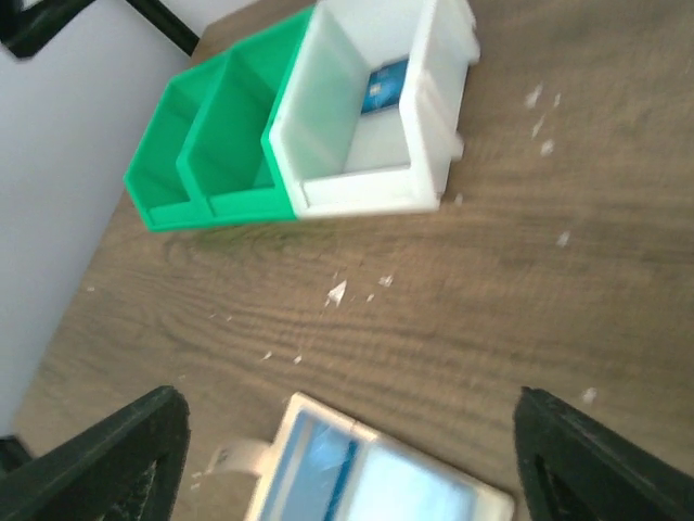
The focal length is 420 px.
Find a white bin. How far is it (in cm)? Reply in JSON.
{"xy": [348, 163], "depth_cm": 36.8}
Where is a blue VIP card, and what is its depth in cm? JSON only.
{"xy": [386, 81], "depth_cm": 37.4}
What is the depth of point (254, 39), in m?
0.409
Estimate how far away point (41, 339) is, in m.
0.648
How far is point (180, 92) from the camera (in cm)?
50.1
